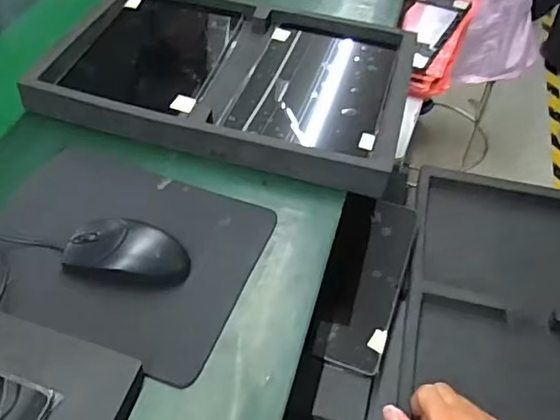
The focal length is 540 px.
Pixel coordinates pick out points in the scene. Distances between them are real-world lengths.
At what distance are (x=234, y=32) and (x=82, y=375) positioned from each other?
0.514 meters

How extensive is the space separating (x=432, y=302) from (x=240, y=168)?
0.958ft

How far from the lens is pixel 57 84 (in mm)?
615

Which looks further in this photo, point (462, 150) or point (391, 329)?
point (462, 150)

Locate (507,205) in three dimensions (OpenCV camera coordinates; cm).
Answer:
(33.8, -0.5, 82.0)

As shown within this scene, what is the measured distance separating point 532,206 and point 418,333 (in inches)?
12.27

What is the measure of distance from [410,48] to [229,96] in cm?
25.1

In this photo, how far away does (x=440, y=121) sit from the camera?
70.02 inches

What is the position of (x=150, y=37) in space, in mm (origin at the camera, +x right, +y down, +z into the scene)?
(-183, -241, 756)

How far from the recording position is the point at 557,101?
73.31 inches

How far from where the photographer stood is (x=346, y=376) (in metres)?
0.555

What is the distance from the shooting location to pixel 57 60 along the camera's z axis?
0.644 m

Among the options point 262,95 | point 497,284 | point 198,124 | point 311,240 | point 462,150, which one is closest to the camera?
point 311,240

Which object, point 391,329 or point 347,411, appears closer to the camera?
point 347,411

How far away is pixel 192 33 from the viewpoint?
1.137 m

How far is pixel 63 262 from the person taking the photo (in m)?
0.478

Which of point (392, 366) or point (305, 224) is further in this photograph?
point (392, 366)

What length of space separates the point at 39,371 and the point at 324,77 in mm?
458

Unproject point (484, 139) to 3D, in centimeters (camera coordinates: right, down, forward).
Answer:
(64.1, -22.0, 173.3)

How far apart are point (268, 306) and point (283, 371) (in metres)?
0.063

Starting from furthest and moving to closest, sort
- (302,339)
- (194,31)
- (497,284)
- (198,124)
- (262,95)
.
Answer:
(194,31), (497,284), (262,95), (198,124), (302,339)

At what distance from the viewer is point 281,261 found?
507 millimetres

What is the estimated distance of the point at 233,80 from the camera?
0.665m
